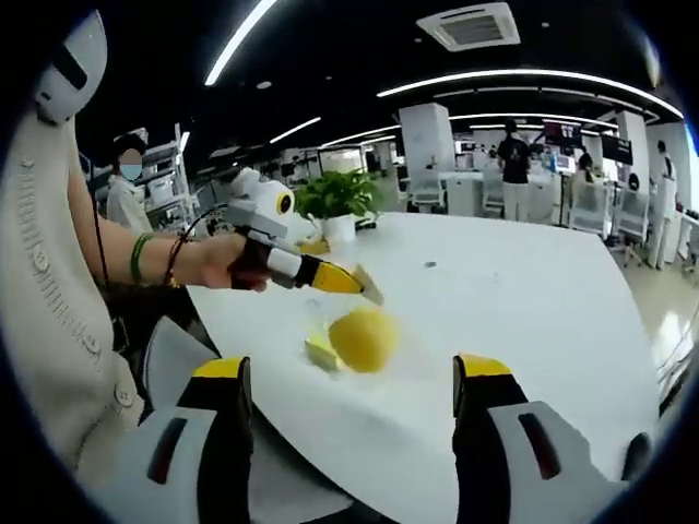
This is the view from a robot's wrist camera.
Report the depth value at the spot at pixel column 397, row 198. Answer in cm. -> Close to 507.7cm.
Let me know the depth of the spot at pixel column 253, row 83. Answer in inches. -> The depth is 99.7in.
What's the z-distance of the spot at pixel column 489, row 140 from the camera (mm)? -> It's roughly 4586mm from the lens.
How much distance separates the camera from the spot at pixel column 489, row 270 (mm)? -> The spot at pixel column 489, row 270 sits about 587mm away.
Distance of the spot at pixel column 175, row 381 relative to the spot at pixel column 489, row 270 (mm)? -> My estimate is 770mm.
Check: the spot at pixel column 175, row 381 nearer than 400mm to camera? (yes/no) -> yes
